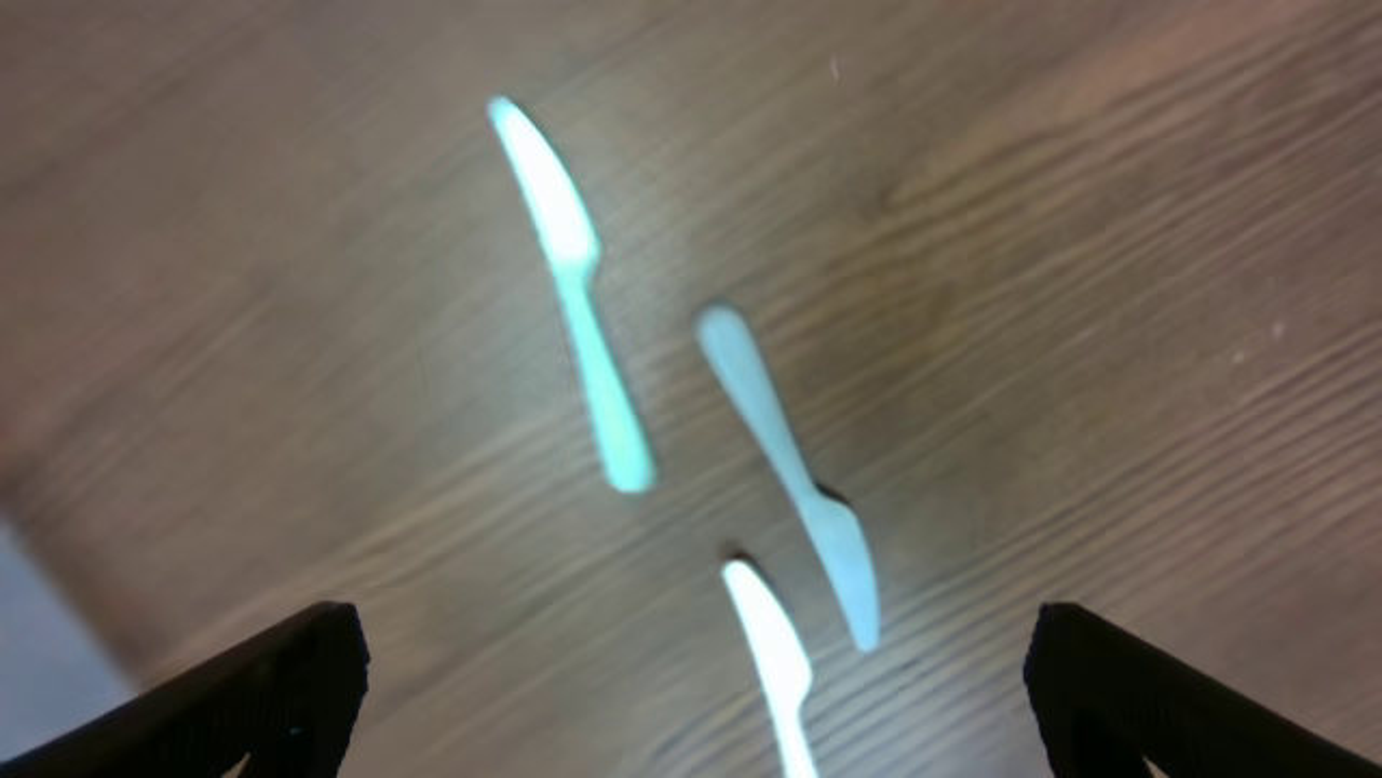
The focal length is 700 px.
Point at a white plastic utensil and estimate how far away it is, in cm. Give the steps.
Position in the image: (564, 225)
Endpoints: (523, 114), (644, 488)
Span in pixels = √((644 − 523)² + (488 − 114)²) = 393 px
Actual span ≈ 17.0 cm
Depth = focal length × actual span / span in pixels = 700 × 17.0 / 393 = 30.3 cm
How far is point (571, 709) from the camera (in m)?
0.334
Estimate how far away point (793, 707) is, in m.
0.332
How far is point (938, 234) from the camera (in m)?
0.300
